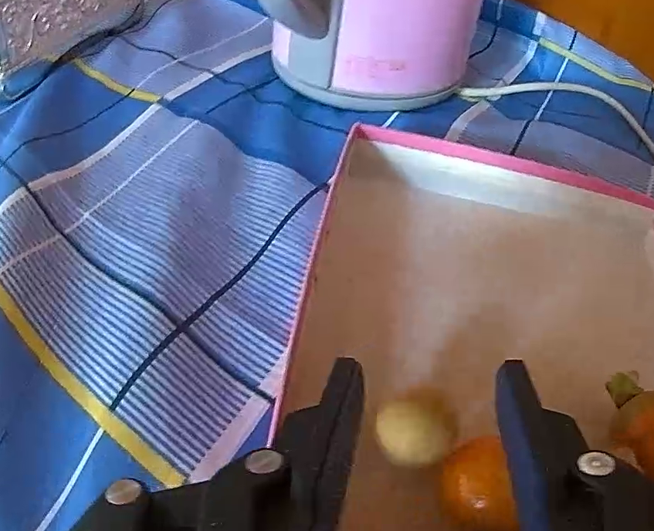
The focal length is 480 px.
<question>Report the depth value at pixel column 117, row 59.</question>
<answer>323 millimeters</answer>
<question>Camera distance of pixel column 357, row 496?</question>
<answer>140 millimeters</answer>
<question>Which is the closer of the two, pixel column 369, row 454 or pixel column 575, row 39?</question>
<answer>Pixel column 369, row 454</answer>
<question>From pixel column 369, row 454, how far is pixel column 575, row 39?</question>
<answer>400 millimeters</answer>
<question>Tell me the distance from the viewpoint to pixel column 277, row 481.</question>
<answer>78 millimeters</answer>
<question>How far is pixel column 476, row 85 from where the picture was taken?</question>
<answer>323 millimeters</answer>
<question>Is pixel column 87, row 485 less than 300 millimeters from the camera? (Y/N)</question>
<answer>Y</answer>
